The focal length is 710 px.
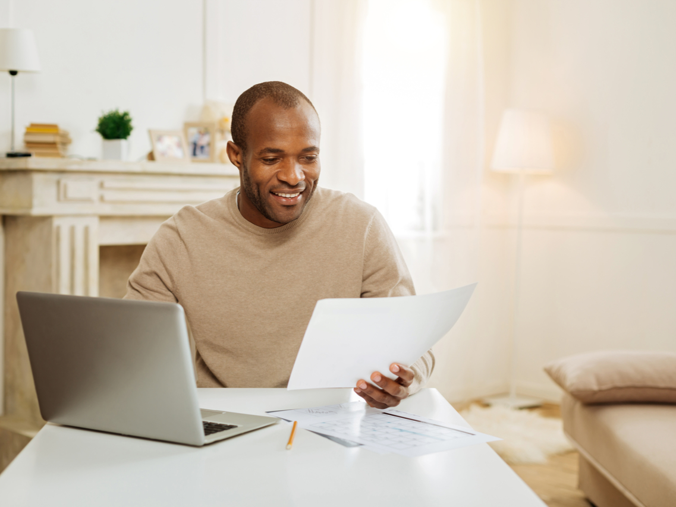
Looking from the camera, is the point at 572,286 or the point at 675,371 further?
the point at 572,286

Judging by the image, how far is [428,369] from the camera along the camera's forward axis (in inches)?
51.5

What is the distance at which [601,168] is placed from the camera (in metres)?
3.68

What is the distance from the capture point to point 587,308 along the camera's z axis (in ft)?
12.4

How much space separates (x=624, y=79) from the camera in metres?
3.58

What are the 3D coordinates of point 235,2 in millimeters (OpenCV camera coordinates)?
(-481, -1174, 3314)

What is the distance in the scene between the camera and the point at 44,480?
816 mm

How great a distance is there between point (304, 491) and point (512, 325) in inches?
140

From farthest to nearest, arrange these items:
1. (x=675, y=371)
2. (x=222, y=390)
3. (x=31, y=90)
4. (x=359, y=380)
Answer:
(x=31, y=90) > (x=675, y=371) > (x=222, y=390) > (x=359, y=380)

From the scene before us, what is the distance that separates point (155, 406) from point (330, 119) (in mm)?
2763

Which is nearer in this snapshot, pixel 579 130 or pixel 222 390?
pixel 222 390

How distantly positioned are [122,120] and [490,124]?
219 centimetres

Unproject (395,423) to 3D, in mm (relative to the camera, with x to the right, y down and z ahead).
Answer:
(84, 249, 1039)

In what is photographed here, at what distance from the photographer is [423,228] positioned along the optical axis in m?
3.81

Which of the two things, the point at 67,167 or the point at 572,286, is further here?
the point at 572,286

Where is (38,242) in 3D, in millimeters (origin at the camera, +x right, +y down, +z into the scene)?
(-1075, -38, 2535)

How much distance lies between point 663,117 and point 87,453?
329 cm

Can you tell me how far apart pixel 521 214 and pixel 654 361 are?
169cm

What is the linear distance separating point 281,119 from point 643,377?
1429 millimetres

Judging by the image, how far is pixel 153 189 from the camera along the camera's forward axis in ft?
8.89

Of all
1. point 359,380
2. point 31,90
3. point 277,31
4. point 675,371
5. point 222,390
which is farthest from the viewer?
point 277,31

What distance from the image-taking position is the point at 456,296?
1.00 m

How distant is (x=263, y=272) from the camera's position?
1478 mm
